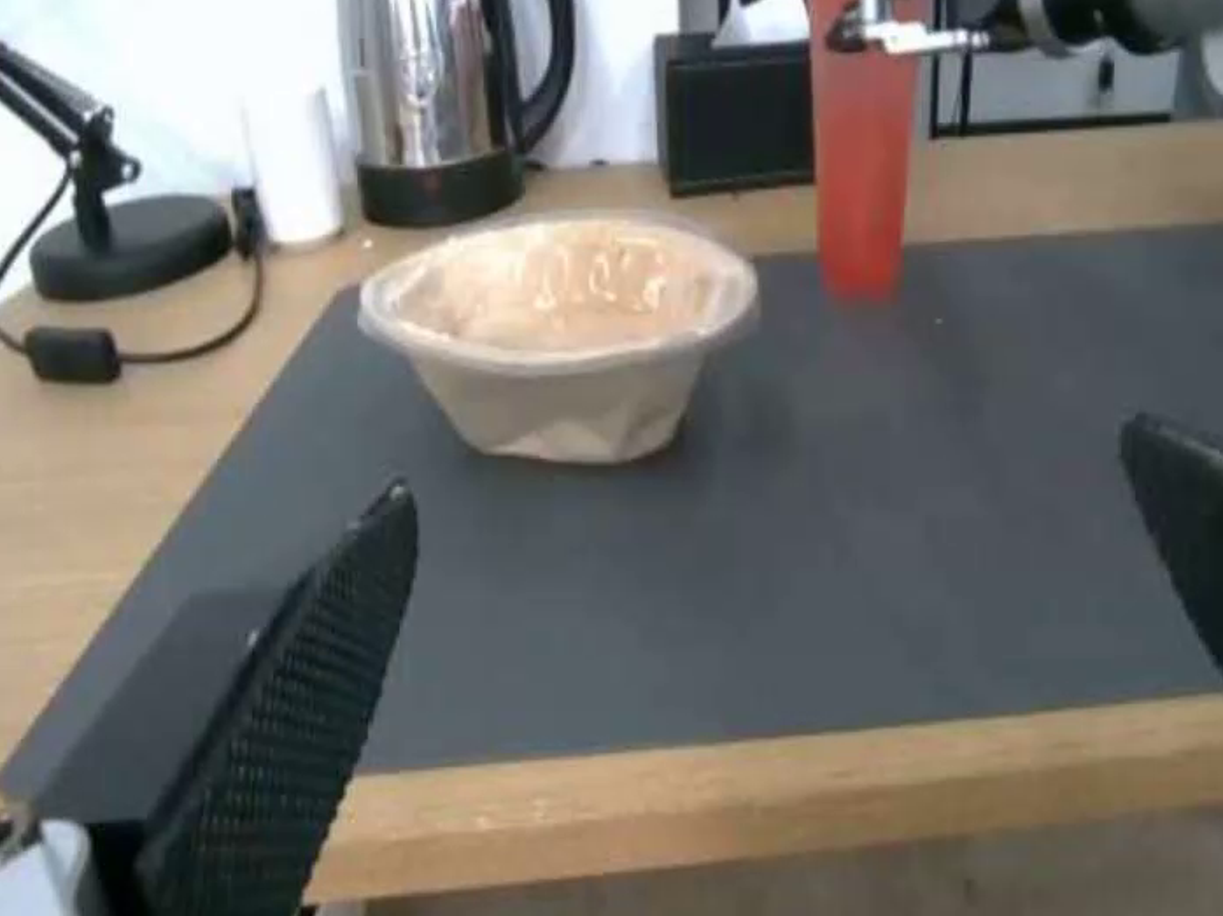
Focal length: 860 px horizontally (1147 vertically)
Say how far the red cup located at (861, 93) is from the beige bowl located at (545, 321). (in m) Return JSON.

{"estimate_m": 0.226}

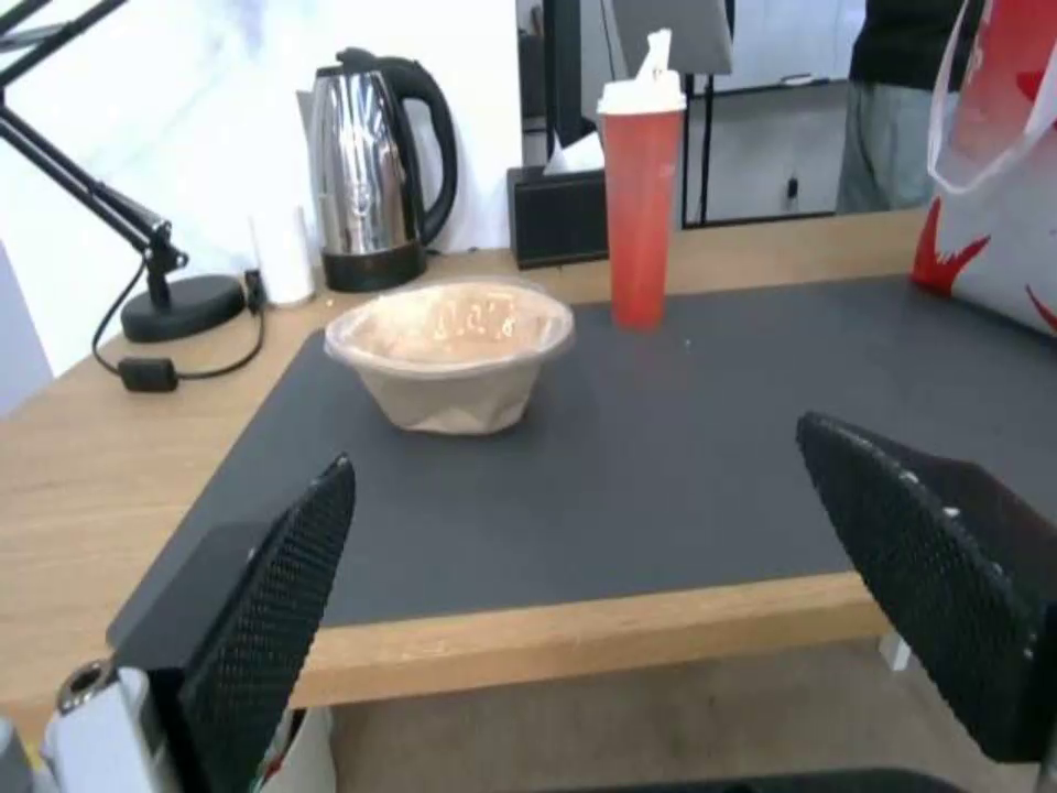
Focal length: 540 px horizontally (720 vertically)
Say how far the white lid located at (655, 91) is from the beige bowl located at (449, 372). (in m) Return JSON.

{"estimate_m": 0.303}

